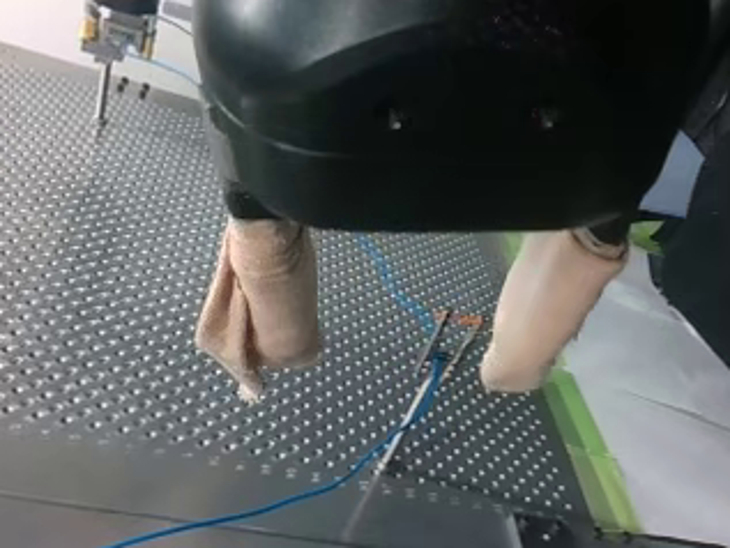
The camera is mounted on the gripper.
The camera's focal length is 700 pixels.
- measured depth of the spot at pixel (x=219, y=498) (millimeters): 501
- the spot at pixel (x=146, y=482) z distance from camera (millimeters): 491
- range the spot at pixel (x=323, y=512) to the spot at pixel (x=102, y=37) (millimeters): 576
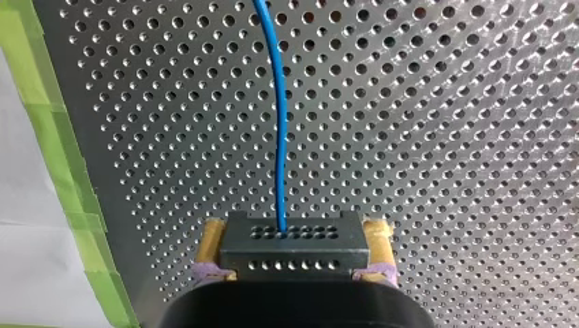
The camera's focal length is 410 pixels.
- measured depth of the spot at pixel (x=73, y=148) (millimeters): 396
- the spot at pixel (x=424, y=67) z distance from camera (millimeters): 320
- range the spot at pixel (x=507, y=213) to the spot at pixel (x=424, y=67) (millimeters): 173
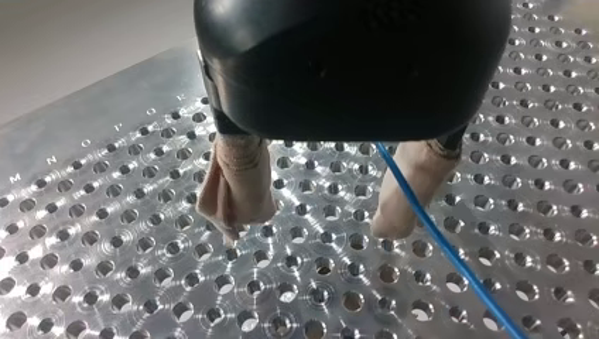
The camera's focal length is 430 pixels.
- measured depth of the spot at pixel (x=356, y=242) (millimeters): 200
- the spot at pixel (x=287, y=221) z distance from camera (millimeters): 207
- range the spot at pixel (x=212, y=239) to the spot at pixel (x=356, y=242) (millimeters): 68
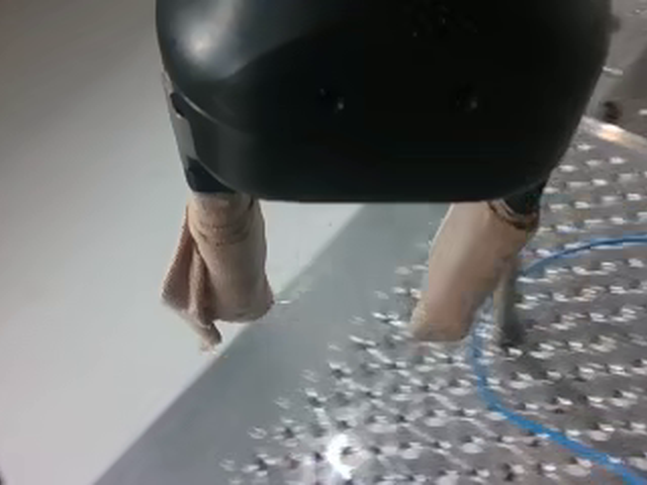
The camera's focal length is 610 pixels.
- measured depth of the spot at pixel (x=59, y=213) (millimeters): 430
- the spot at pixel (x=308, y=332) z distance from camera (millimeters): 334
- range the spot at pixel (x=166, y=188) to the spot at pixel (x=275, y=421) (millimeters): 192
